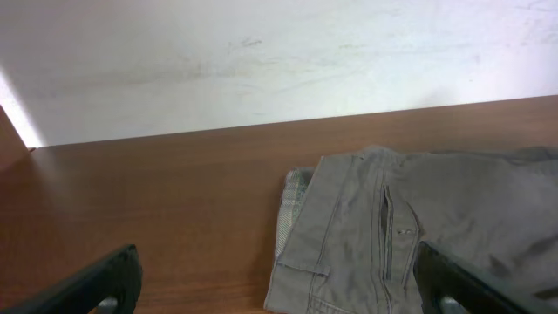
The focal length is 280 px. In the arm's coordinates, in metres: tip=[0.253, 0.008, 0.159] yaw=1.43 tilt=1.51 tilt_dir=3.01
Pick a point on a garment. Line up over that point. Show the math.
Garment: pixel (418, 228)
Where the gripper would land: below the picture
Error right in the picture ≈ 0.147 m
Error up in the picture ≈ 0.178 m
Picture right, in the arm's axes = (cos(yaw), sin(yaw)) = (cos(1.43), sin(1.43)) = (0.140, 0.990)
Picture up, in the arm's axes = (-sin(yaw), cos(yaw)) = (-0.990, 0.140)
Move = error right × picture right + error up × picture up = 0.147 × (0.140, 0.990) + 0.178 × (-0.990, 0.140) = (-0.156, 0.170) m
New position = tip + move = (0.253, 0.008) + (-0.156, 0.170) = (0.097, 0.178) m
Length of the move = √((-0.156)² + 0.170²) = 0.231 m
Lined up before moving (within 0.02 m)? 0.231 ≥ 0.02, so no
